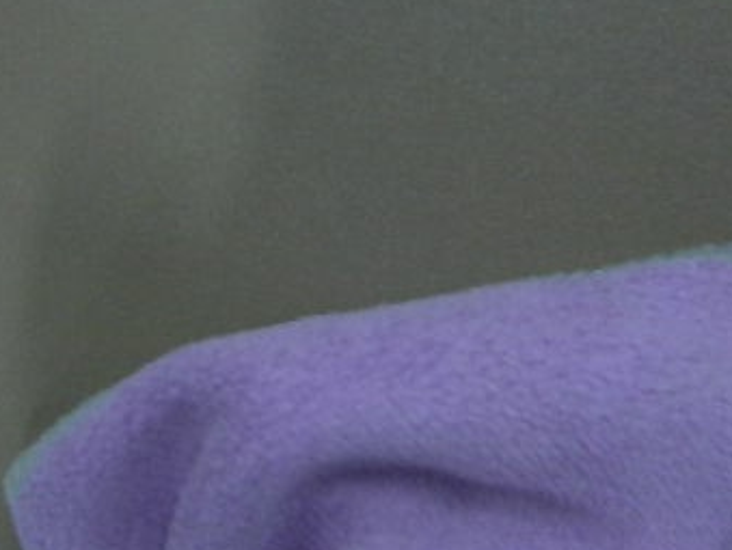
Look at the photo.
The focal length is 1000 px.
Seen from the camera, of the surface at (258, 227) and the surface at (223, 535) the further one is the surface at (258, 227).
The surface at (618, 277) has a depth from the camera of 0.17 m.
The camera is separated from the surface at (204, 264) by 0.18 m.
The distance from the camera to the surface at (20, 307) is 0.18 m.
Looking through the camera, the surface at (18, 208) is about 0.18 m away.
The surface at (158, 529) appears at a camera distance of 0.16 m.
